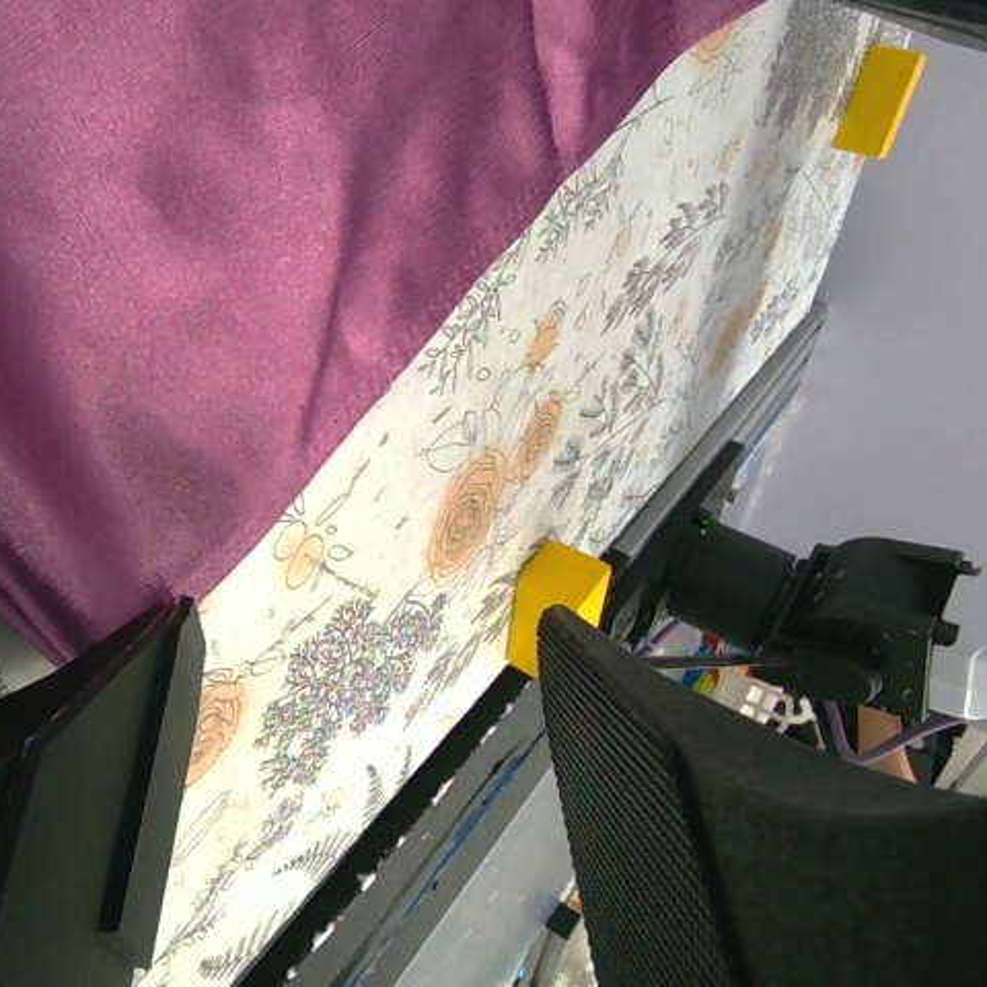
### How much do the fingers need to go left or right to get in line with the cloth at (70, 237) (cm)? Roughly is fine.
left 3 cm

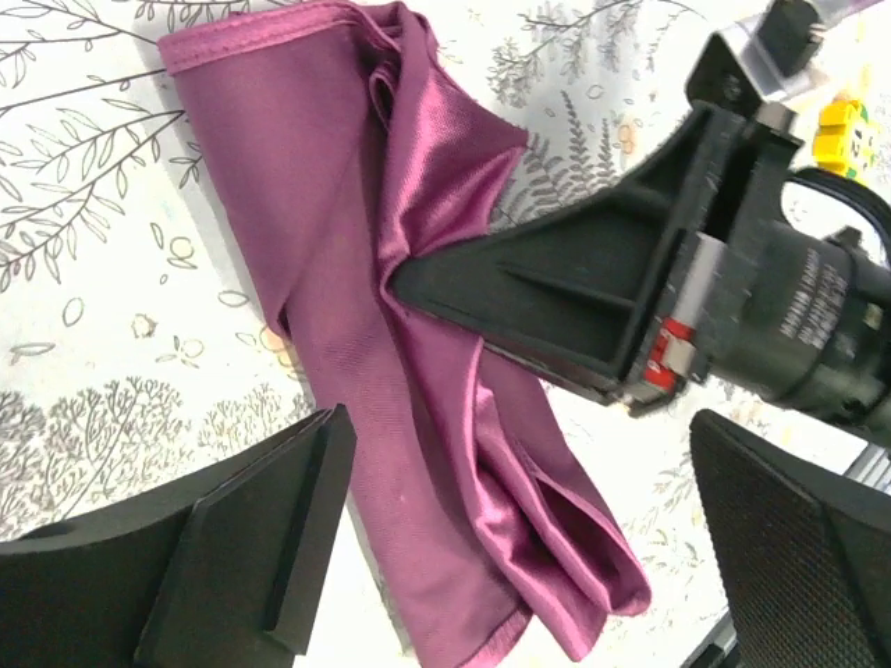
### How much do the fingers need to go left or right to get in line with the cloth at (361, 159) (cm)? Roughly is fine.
left 5 cm

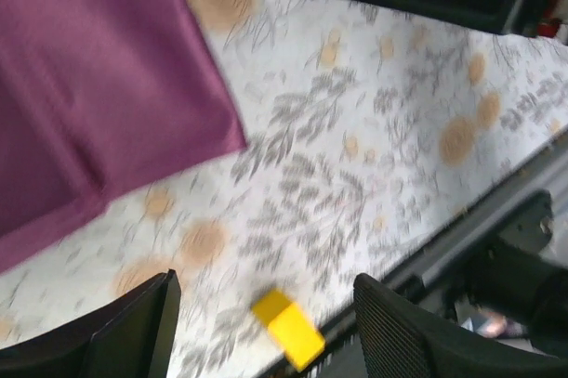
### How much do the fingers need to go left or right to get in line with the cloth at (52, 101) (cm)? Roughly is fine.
left 10 cm

